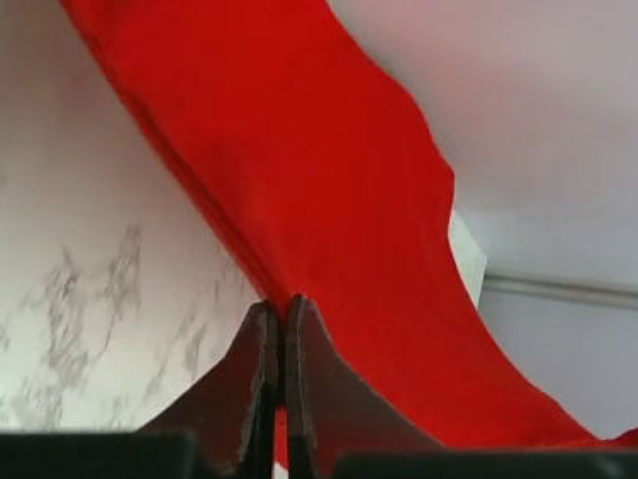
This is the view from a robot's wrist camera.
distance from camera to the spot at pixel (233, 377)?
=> About 0.10 m
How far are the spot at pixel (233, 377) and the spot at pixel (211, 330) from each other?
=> About 0.34 m
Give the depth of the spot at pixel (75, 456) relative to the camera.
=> About 0.03 m
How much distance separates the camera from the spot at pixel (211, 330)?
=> About 0.43 m
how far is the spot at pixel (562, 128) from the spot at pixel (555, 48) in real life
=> About 0.12 m
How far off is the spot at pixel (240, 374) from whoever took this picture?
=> About 0.10 m
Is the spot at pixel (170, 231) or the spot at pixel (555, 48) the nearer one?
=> The spot at pixel (170, 231)
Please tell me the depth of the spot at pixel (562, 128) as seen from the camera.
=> About 0.58 m
